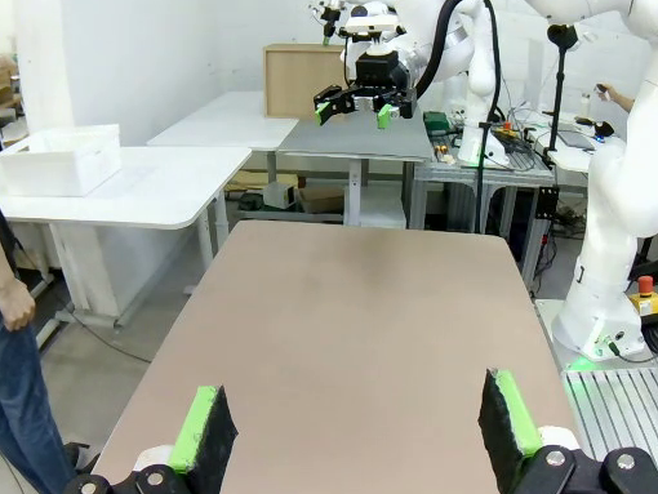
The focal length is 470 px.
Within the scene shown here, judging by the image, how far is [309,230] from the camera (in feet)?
3.321

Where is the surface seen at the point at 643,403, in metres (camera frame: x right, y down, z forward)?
(0.605, 0.298, 0.722)

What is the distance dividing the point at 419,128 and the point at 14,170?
180.1 cm

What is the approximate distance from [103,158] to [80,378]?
1028 millimetres

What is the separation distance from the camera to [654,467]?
76mm

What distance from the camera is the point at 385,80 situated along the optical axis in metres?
0.694

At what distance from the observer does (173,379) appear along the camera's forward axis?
617 mm

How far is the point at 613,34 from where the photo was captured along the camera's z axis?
2846mm

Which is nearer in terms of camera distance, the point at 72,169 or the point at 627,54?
the point at 72,169

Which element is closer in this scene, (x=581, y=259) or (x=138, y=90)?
(x=581, y=259)

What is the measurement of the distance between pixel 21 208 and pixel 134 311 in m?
1.143

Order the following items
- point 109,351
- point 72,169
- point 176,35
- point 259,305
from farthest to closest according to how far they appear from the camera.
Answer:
point 176,35, point 109,351, point 72,169, point 259,305

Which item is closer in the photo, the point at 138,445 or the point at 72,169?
the point at 138,445

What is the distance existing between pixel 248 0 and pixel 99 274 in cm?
243.6

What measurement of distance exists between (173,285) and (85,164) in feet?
4.243

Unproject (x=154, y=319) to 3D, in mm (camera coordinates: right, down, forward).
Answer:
(-863, 357, 2185)

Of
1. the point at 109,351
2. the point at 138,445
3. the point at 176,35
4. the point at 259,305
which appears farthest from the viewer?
the point at 176,35

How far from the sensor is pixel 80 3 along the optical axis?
4.895 ft

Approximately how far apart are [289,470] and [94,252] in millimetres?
1837

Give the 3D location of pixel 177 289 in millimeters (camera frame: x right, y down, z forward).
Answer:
(-814, 228, 2419)

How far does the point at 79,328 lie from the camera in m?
2.096

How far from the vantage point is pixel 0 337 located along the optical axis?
0.804m

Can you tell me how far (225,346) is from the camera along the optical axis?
68.5 cm
